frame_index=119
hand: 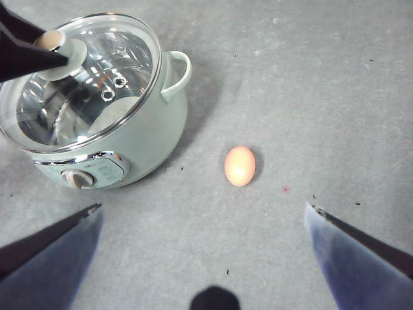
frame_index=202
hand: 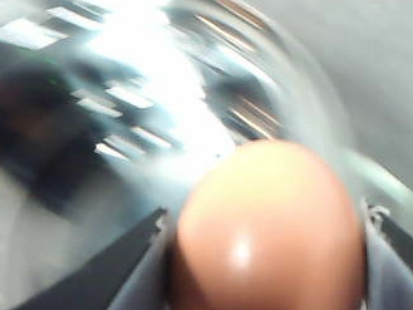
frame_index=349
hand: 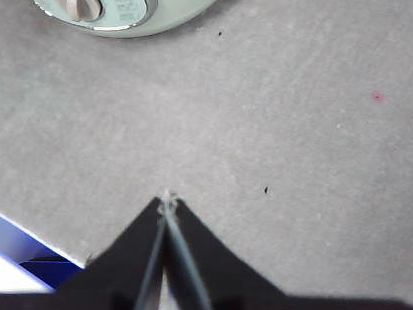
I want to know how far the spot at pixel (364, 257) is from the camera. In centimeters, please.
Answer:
Approximately 37.4 cm
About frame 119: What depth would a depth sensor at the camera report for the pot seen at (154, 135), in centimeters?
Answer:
Approximately 39.4 cm
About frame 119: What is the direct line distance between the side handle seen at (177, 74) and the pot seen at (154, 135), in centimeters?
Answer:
Approximately 9.2 cm
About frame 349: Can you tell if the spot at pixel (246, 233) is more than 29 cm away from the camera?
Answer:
Yes
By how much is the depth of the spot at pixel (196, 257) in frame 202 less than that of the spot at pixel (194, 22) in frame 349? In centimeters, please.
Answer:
34.1 cm
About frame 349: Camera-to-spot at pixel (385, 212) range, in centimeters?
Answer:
Approximately 38.3 cm
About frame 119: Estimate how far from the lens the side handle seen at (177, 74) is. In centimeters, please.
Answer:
Approximately 40.6 cm
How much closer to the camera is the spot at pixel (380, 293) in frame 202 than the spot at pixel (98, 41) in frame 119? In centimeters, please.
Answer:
34.2 cm
